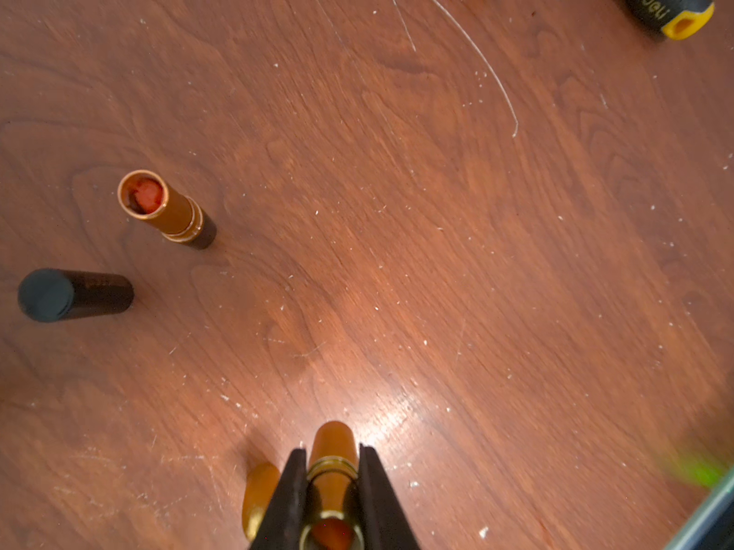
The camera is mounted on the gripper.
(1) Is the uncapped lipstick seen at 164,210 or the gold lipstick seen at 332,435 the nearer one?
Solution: The gold lipstick is in front.
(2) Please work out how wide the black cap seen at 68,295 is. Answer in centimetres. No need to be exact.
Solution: Somewhere near 2cm.
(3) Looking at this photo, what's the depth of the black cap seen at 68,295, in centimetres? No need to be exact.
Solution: I'd say 12cm.
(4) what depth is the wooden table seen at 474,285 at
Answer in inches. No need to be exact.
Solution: 8in or so.
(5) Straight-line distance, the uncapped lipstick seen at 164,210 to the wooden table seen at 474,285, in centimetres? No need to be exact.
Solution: ~17cm
